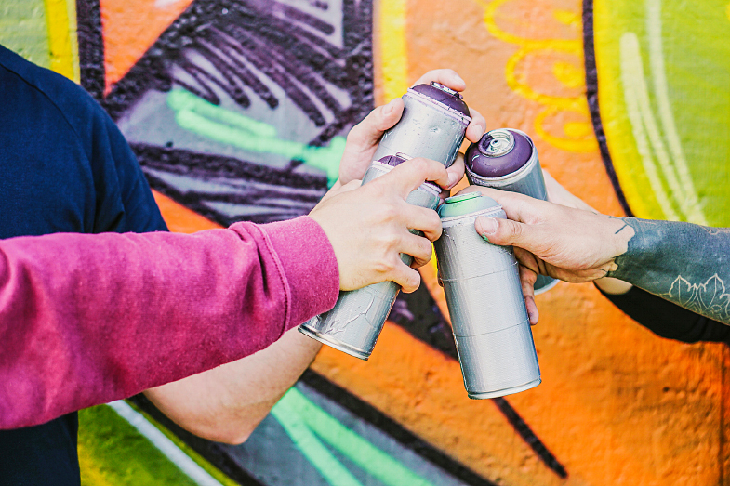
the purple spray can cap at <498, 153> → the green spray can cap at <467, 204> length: 7 cm
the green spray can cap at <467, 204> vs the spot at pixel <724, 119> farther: the spot at pixel <724, 119>
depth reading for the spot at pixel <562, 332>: 78 cm
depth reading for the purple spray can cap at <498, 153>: 53 cm
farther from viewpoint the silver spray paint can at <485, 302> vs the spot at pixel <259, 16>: the spot at pixel <259, 16>
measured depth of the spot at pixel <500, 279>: 49 cm
